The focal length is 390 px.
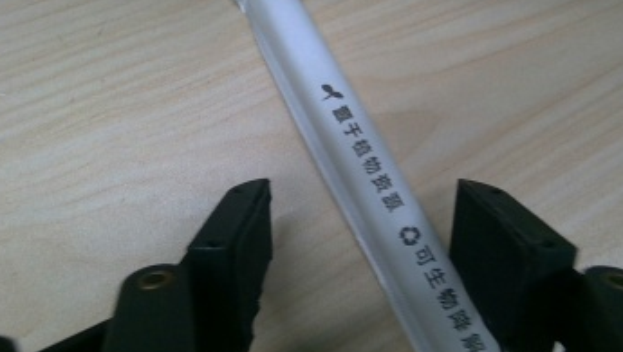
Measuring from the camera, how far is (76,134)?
0.414 ft

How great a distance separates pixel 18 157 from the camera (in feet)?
0.408

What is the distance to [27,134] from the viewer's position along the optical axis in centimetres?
12.7

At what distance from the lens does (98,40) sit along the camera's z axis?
0.456 ft

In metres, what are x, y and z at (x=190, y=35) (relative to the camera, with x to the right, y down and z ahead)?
(-0.041, -0.048, 0.138)

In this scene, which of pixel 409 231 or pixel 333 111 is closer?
pixel 409 231

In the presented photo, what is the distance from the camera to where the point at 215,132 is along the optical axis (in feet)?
0.407

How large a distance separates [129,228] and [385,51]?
0.097 metres

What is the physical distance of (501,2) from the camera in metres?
0.137

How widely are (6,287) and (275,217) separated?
0.250 ft

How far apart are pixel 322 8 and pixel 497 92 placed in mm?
66

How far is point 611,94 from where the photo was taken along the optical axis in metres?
0.122

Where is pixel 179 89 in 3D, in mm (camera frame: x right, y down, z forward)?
(-43, -28, 130)

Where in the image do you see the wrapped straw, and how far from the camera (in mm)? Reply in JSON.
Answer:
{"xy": [372, 183], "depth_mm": 107}

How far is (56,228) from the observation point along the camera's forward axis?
0.116 meters

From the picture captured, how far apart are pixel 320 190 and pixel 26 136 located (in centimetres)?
9.4

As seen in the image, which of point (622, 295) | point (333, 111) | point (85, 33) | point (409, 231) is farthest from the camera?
point (85, 33)

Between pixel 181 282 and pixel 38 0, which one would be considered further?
pixel 38 0
